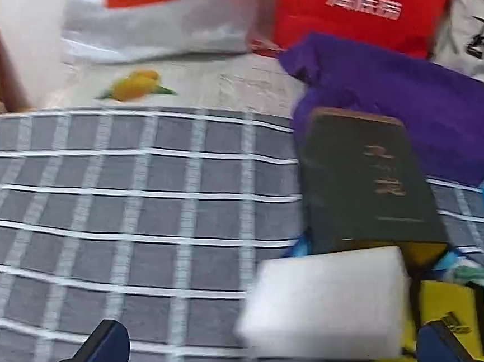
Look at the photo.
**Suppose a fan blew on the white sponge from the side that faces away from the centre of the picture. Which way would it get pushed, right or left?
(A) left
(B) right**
A

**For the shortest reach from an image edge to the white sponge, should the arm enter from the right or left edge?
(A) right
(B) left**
A

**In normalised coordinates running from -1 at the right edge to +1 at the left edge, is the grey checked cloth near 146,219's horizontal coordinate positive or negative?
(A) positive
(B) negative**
A

